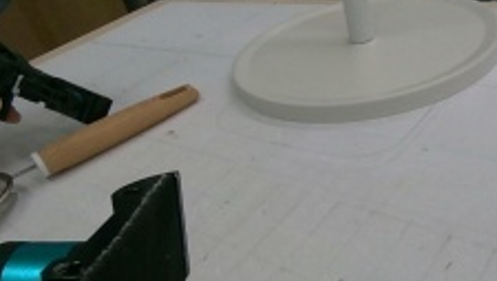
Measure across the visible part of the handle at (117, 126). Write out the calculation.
Physical size: about 12.2 cm
Edge pixels: (38, 166), (194, 88)
Apparent size = sqrt((194 - 38)^2 + (166 - 88)^2) = 174 px
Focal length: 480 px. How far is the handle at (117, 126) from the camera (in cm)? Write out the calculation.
Distance = focal length * physical size / apparent size = 480 * 12.2 / 174 = 33.7 cm
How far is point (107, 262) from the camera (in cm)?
6.9
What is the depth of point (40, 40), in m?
1.739
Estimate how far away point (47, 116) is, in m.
0.414
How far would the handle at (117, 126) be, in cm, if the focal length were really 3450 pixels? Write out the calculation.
Distance = focal length * physical size / apparent size = 3450 * 12.2 / 174 = 241.9 cm
